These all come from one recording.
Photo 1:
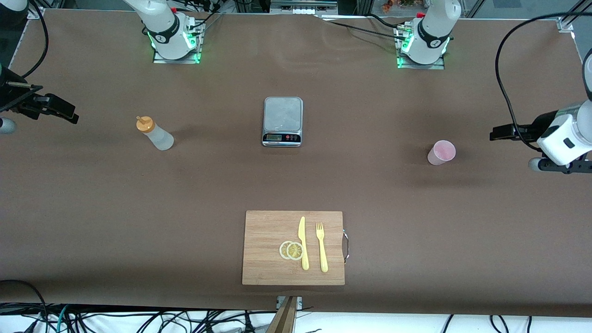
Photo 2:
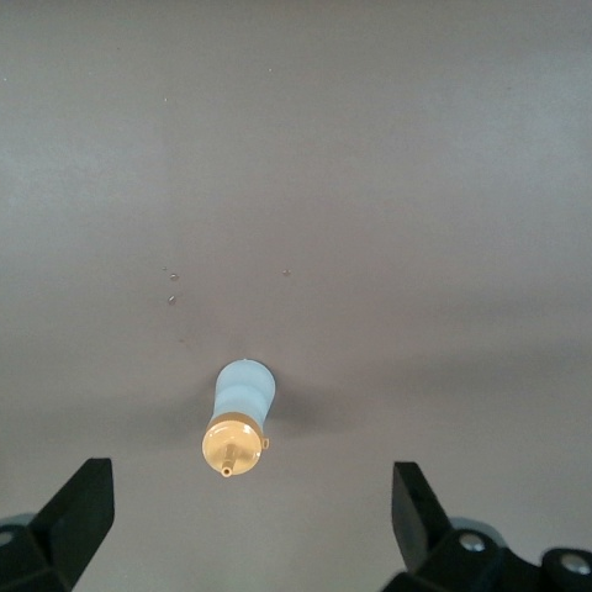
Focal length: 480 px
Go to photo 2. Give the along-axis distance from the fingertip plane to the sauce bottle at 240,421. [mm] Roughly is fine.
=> 255 millimeters.
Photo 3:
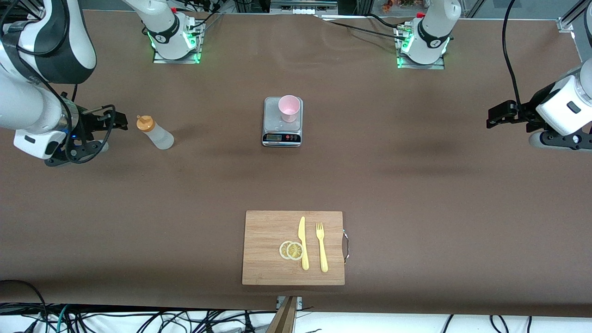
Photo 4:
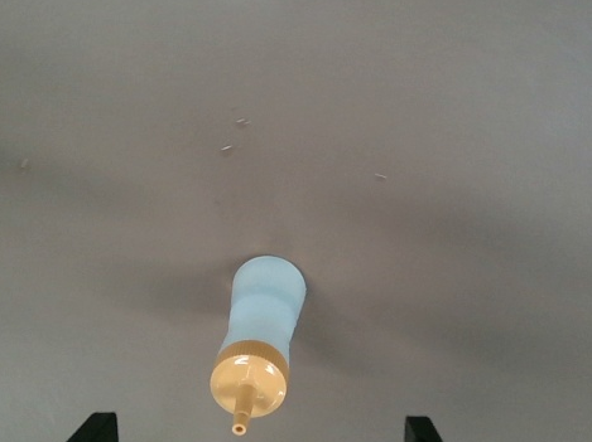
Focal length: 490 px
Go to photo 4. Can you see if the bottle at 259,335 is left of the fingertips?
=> Yes.
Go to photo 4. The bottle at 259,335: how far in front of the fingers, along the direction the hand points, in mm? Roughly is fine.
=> 185 millimeters.
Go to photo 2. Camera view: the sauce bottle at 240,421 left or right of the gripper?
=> Left.
